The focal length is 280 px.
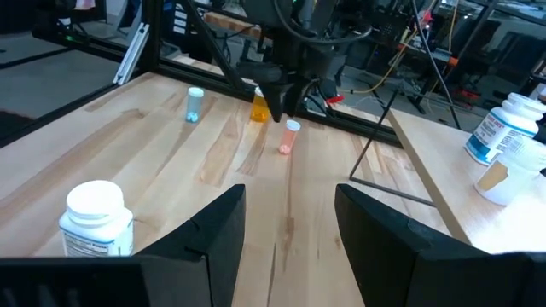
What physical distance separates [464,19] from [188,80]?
4.145 m

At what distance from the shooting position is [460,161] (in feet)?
1.072

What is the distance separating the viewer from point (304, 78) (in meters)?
0.432

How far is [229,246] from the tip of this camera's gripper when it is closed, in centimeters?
4.1

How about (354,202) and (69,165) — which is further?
(69,165)

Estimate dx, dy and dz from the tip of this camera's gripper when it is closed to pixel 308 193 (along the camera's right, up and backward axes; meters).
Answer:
(0.049, -0.045, -0.337)

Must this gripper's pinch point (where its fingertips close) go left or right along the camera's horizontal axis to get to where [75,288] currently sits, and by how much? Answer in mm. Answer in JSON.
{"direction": "left", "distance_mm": 36}

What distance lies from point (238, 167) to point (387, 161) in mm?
350

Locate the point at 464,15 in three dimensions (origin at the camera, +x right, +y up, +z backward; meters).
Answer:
(2.434, 1.732, -3.473)

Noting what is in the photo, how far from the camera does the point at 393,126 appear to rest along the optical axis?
1.309 feet

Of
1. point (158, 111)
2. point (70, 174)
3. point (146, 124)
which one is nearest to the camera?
point (70, 174)

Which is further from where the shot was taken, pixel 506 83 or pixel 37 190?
pixel 506 83

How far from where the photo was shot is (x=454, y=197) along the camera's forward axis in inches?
9.95

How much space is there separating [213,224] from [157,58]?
0.701 meters

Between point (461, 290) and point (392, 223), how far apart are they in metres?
0.026

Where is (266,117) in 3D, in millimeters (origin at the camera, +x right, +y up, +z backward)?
(-10, 79, -614)

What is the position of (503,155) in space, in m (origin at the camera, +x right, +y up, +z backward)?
(0.213, -0.002, -0.253)

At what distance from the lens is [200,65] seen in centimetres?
77.8

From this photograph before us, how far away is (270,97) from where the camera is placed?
437 millimetres

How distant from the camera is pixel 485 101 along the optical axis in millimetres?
3728

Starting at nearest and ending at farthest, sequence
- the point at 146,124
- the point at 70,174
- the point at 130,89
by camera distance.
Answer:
the point at 70,174, the point at 146,124, the point at 130,89

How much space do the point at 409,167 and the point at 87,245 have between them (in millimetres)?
606

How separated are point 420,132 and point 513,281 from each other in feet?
1.245

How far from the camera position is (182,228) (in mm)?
70

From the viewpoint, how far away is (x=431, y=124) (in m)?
0.417

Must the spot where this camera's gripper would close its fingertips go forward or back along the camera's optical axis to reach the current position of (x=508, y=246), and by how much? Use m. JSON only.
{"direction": "forward", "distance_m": 0.099}
